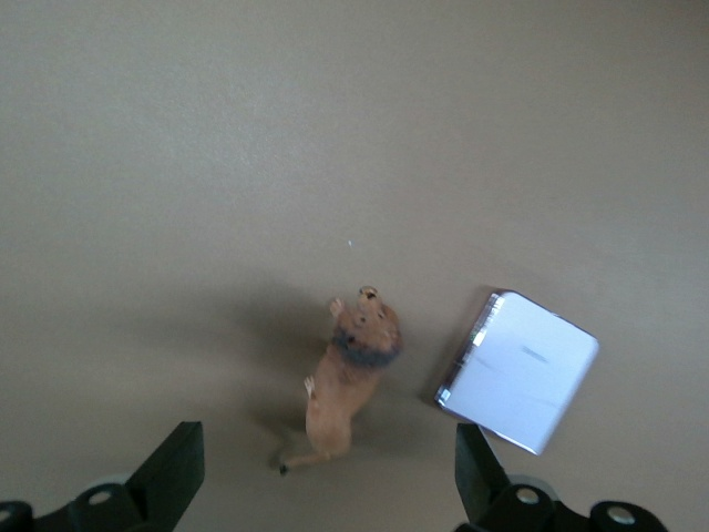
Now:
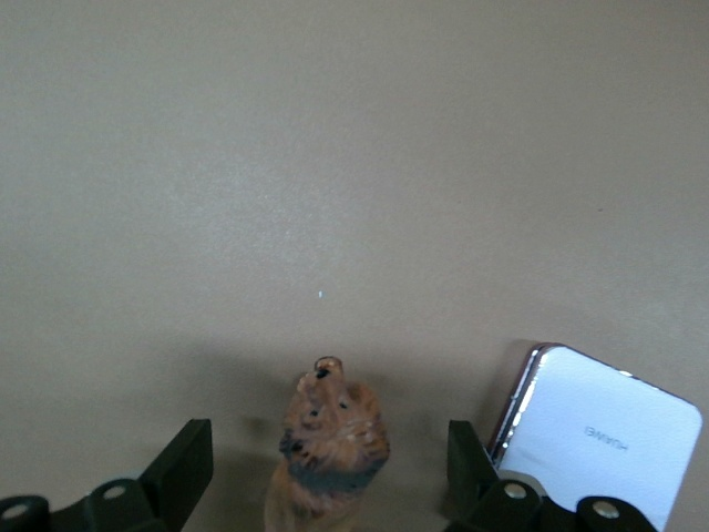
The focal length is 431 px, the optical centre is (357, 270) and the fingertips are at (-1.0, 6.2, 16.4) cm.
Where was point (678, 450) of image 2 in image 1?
[579, 364]
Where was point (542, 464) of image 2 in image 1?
[490, 368]
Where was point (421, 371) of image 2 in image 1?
[416, 303]
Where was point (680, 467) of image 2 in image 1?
[578, 375]
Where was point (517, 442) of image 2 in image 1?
[477, 353]
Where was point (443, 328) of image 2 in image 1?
[434, 274]
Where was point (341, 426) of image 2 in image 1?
[380, 327]
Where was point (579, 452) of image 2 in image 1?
[517, 362]
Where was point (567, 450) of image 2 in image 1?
[509, 360]
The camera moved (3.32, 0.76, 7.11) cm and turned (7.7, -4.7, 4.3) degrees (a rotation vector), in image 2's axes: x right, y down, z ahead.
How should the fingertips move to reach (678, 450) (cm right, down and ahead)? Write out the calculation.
Match in image 1: (579, 364)
Lens distortion: small
With the camera's turn undone = (579, 364) rotated by (-7.7, 4.7, -4.3) degrees = (645, 413)
Shift in y = 413 - 450 = -37 px
Pixels from centre = 413 - 270 = 143 px
Depth = (focal length · move down - pixels from centre · move ahead) / shift = (431 · 0.76 - 143 · 7.11) / (-37) = (327.56 - 1016.73) / (-37) = -689.17 / (-37) = 18.6 cm
Right of the camera ≈ 14.0 cm
Down from the camera ≈ 7.9 cm
From the fingertips = (right, down, depth) - fingertips = (14.0, 7.9, 18.6) - (-1.0, 6.2, 16.4) = (15.0, 1.7, 2.2) cm
Would the fingertips close on that exact spot? no
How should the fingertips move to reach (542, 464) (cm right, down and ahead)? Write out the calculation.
Match in image 1: (490, 368)
Lens distortion: small
With the camera's turn undone = (490, 368) rotated by (-7.7, 4.7, -4.3) degrees = (546, 423)
Shift in y = 423 - 464 = -41 px
Pixels from centre = 423 - 270 = 153 px
Depth = (focal length · move down - pixels from centre · move ahead) / shift = (431 · 0.76 - 153 · 7.11) / (-41) = (327.56 - 1087.83) / (-41) = -760.27 / (-41) = 18.5 cm
Right of the camera = (x - centre x) · depth / focal length = (542 - 357) · 18.5 / 431 = 7.9 cm
Down from the camera = (y - centre y) · depth / focal length = (464 - 270) · 18.5 / 431 = 8.3 cm
From the fingertips = (right, down, depth) - fingertips = (7.9, 8.3, 18.5) - (-1.0, 6.2, 16.4) = (8.9, 2.1, 2.1) cm
Would the fingertips close on that exact spot? no
